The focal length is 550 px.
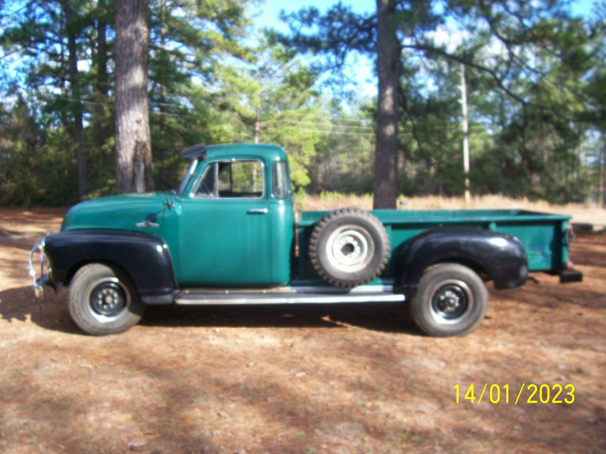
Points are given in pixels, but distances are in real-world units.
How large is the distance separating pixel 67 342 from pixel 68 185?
90.4 ft

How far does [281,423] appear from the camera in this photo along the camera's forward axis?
3619 millimetres

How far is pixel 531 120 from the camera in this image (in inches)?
424

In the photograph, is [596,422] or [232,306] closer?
[596,422]

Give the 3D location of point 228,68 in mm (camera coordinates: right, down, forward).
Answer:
(-3385, -7195, 24844)

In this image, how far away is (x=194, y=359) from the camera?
4.89 meters

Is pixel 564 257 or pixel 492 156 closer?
pixel 564 257

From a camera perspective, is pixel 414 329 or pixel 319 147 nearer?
pixel 414 329

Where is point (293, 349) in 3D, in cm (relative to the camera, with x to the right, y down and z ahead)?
(-9, 116, 516)

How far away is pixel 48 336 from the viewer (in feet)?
18.3

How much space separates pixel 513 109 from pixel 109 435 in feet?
35.1

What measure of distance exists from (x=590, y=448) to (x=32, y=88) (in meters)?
25.9

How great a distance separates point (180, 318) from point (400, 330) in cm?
254

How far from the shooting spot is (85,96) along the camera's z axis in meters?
20.7

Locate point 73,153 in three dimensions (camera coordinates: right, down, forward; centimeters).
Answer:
(-1071, -343, 2552)

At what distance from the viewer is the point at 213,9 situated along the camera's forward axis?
19.0m

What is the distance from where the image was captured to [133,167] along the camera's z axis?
349 inches

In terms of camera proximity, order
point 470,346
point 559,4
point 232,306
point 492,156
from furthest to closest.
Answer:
point 492,156 > point 559,4 > point 232,306 > point 470,346

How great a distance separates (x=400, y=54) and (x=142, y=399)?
353 inches

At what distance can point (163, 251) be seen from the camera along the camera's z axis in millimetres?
5430

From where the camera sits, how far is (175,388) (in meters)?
4.24

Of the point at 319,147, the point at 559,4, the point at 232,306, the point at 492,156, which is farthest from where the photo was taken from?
the point at 319,147

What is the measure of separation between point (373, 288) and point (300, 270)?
2.52 feet
